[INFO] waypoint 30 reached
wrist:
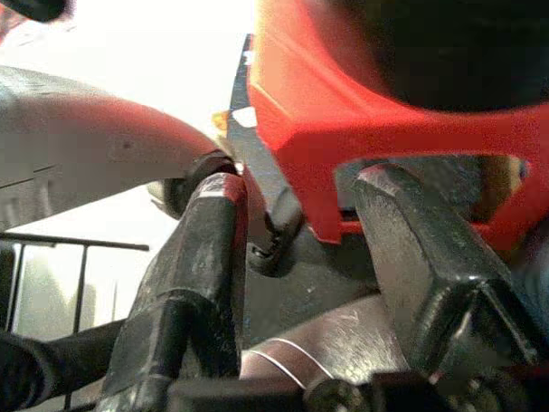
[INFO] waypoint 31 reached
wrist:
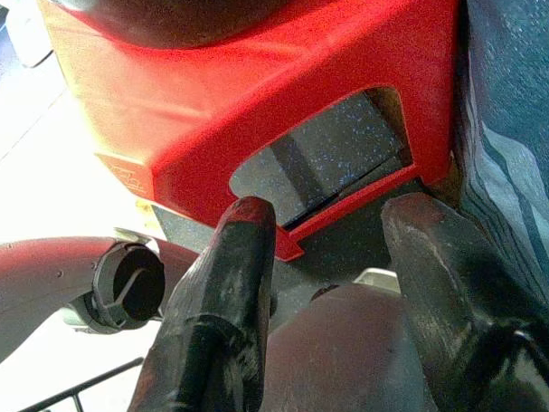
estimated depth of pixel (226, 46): 24.2 cm
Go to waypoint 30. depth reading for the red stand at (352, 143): 26.3 cm
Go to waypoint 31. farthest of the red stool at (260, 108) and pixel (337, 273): Pixel (337, 273)
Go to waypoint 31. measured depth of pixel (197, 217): 31.3 cm
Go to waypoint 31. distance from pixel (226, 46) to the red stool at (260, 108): 4.6 cm
